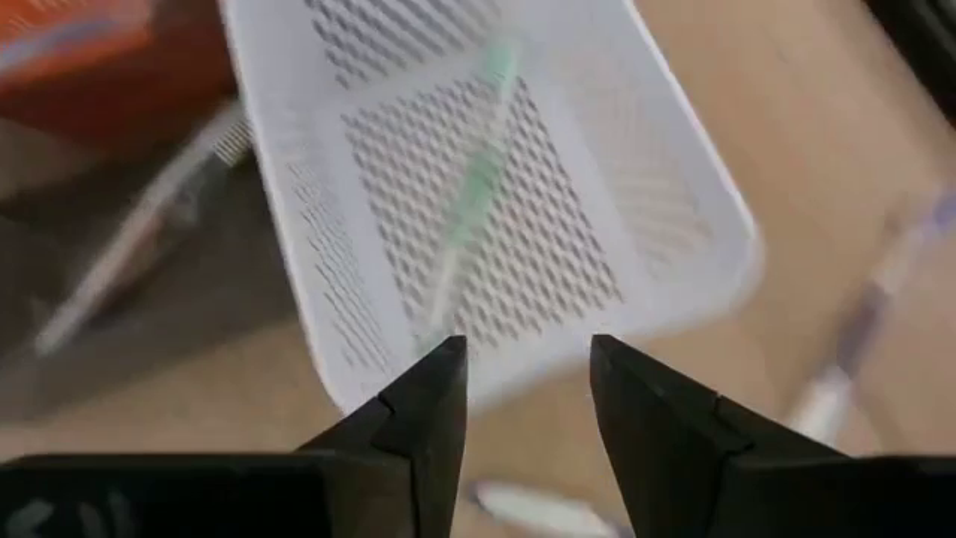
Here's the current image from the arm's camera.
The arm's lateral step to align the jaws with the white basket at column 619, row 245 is 57 mm right.
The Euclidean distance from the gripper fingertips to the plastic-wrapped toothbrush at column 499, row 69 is 204 mm.
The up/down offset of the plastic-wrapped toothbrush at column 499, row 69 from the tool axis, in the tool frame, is 67 mm up.
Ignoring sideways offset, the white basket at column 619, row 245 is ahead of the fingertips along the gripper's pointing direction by 129 mm.
